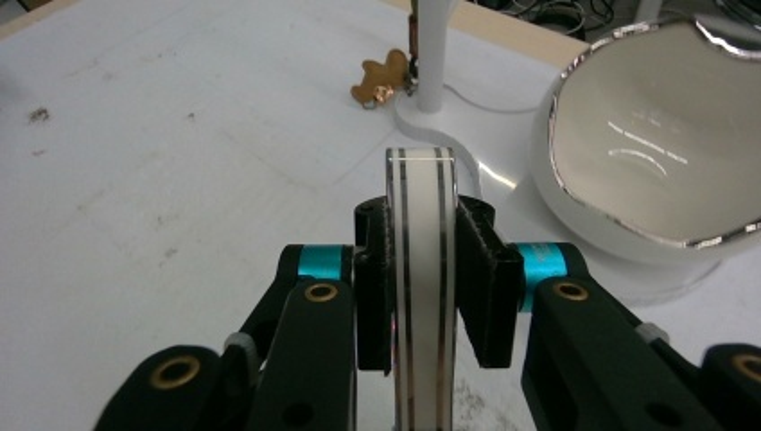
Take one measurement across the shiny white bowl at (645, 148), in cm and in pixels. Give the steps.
Actual span ≈ 13.0 cm
Opposite edges: (646, 26), (646, 263)
Apparent span = 263 − 26 = 237 px
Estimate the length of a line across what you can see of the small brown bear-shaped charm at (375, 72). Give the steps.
Actual span ≈ 3.4 cm
Opposite edges: (366, 61), (392, 91)
Apparent span = √((392 − 366)² + (91 − 61)²) = 40 px
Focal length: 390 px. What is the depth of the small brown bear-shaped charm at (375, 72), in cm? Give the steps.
Depth = focal length × actual span / apparent span = 390 × 3.4 / 40 = 33.1 cm
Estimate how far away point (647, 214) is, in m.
0.244
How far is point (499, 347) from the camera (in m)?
0.077
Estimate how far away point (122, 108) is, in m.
0.372
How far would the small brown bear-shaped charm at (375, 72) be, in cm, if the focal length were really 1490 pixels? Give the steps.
Depth = focal length × actual span / apparent span = 1490 × 3.4 / 40 = 126.7 cm
